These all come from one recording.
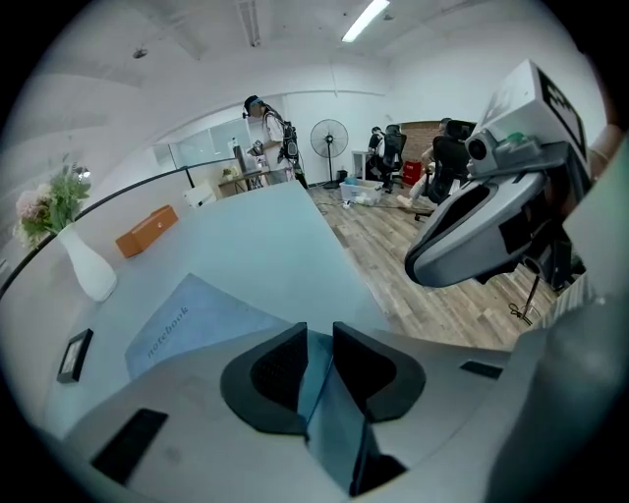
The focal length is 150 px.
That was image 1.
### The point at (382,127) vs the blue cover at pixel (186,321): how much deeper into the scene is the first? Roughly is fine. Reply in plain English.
Relative to the blue cover at pixel (186,321), the point at (382,127) is further back by 269 cm.

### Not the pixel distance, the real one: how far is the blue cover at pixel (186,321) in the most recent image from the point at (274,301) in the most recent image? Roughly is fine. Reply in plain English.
From the blue cover at pixel (186,321) in the most recent image to the point at (274,301) in the most recent image it is 10 cm.

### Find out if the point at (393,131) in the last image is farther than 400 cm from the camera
No.

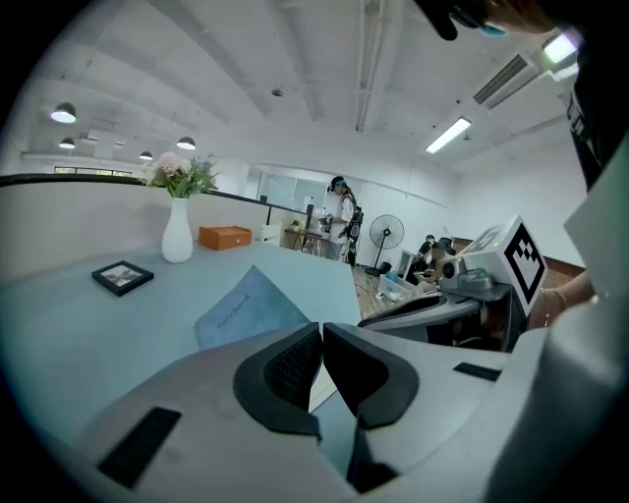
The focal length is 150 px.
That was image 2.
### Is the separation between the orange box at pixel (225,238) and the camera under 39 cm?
No.

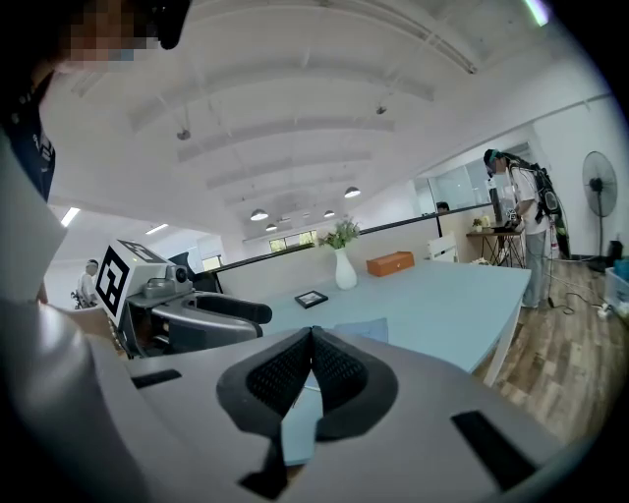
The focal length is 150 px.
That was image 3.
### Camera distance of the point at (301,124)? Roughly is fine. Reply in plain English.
The camera sees the point at (301,124) at a depth of 263 cm.

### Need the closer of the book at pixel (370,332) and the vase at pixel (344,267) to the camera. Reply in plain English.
Comparing how far the book at pixel (370,332) and the vase at pixel (344,267) are from the camera, the nearer is the book.

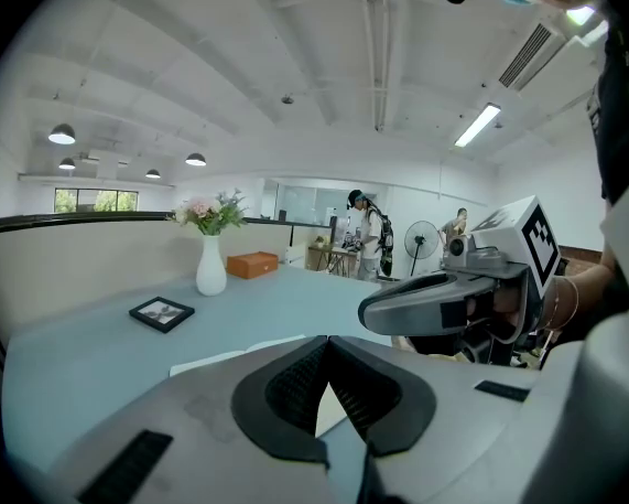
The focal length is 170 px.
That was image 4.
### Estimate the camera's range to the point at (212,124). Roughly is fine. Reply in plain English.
The scene depth at the point at (212,124) is 330 cm.

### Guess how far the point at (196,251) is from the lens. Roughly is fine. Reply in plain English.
The point at (196,251) appears at a camera distance of 66 cm.

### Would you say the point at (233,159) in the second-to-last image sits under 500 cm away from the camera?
Yes.

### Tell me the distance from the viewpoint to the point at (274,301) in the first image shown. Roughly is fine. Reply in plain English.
The estimated depth of the point at (274,301) in the first image shown from the camera is 15 cm.

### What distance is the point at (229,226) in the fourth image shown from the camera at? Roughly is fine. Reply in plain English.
Seen from the camera, the point at (229,226) in the fourth image shown lies at a depth of 83 cm.

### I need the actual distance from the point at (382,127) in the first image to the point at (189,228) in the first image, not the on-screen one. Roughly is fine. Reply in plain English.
Measured in 3D, the distance from the point at (382,127) in the first image to the point at (189,228) in the first image is 427 cm.

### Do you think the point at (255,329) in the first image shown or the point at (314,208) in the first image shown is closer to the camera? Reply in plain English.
Of the point at (255,329) in the first image shown and the point at (314,208) in the first image shown, the camera is closer to the point at (255,329) in the first image shown.

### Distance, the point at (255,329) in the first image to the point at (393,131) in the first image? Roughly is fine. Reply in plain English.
In the real scene, the point at (255,329) in the first image and the point at (393,131) in the first image are separated by 329 cm, point to point.

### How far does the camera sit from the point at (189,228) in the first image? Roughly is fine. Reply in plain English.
The depth of the point at (189,228) in the first image is 38 cm.

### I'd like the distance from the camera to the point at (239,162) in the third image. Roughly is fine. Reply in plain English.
The distance between the camera and the point at (239,162) in the third image comes out to 321 cm.

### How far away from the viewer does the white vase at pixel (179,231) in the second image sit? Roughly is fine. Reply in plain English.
The white vase at pixel (179,231) in the second image has a depth from the camera of 36 cm.

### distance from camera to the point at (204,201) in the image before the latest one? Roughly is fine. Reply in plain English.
The point at (204,201) in the image before the latest one is at a depth of 357 cm.

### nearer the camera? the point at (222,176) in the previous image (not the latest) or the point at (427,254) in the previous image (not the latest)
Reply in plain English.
When the point at (222,176) in the previous image (not the latest) and the point at (427,254) in the previous image (not the latest) are compared by distance to the camera, the closer is the point at (427,254) in the previous image (not the latest).

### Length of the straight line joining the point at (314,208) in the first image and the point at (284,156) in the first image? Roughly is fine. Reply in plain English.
The vector from the point at (314,208) in the first image to the point at (284,156) in the first image has a length of 156 cm.

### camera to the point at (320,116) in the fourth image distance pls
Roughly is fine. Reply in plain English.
From where the picture was taken, the point at (320,116) in the fourth image is about 319 cm away.

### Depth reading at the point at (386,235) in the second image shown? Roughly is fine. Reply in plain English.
From the lens, the point at (386,235) in the second image shown is about 323 cm away.

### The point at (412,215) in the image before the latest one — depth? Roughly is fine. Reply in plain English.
The point at (412,215) in the image before the latest one is at a depth of 377 cm.

